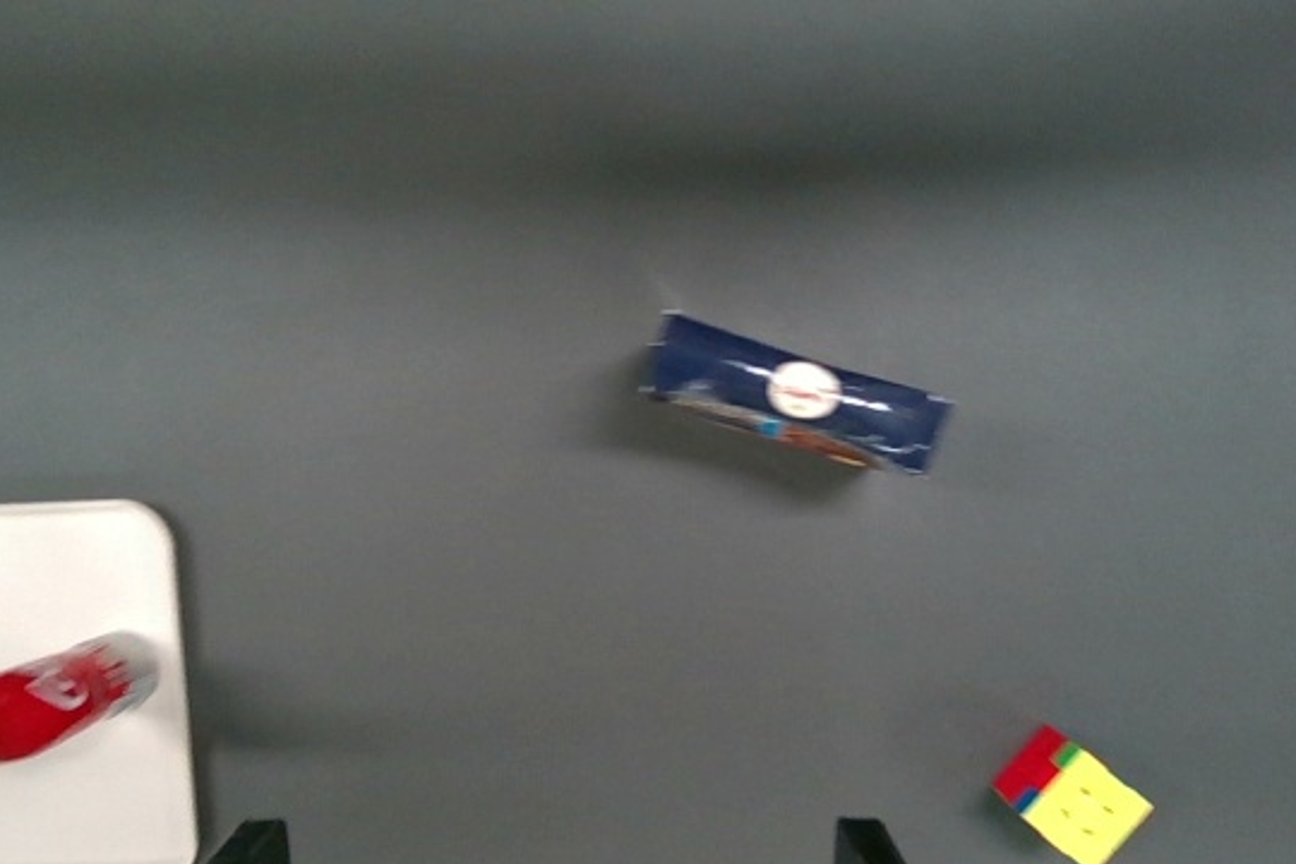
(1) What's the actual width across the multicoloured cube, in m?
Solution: Approx. 0.054m.
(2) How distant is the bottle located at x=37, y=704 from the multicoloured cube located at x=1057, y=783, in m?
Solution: Approx. 0.595m.
